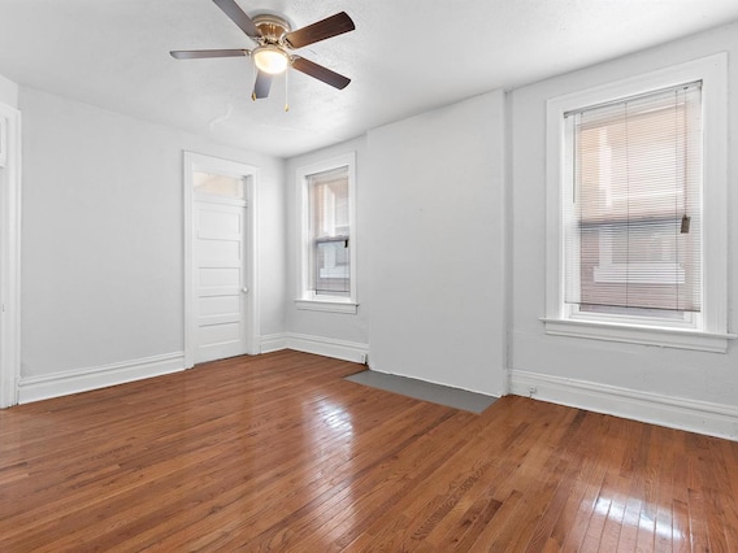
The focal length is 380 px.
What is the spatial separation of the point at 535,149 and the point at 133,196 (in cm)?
410

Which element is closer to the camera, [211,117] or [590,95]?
[590,95]

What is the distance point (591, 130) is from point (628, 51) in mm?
581

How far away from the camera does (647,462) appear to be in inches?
93.0

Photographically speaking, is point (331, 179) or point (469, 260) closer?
point (469, 260)

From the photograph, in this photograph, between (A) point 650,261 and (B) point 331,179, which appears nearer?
(A) point 650,261

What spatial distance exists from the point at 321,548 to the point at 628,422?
2.53 m

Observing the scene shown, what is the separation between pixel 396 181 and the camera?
14.1 ft

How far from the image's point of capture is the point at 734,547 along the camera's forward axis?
1.65 metres

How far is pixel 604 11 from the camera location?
2.48 meters

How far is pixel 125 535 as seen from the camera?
1.68 meters

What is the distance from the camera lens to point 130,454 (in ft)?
7.96

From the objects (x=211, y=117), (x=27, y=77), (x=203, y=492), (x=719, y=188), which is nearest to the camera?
(x=203, y=492)

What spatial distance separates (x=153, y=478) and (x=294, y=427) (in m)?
0.97

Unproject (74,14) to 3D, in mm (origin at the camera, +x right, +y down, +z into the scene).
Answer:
(-1898, -1688, 2433)

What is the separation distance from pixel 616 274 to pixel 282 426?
290cm

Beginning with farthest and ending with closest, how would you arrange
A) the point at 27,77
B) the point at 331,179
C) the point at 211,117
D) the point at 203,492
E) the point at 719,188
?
the point at 331,179, the point at 211,117, the point at 27,77, the point at 719,188, the point at 203,492

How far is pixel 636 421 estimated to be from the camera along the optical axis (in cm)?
296

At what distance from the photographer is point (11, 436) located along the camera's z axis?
266cm

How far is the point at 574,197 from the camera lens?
3.34m

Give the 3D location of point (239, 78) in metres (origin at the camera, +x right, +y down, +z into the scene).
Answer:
(-1.12, -1.71, 3.29)

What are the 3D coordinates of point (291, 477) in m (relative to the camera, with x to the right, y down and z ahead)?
(-0.44, 1.14, 2.17)

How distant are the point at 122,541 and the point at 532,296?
3.31 metres
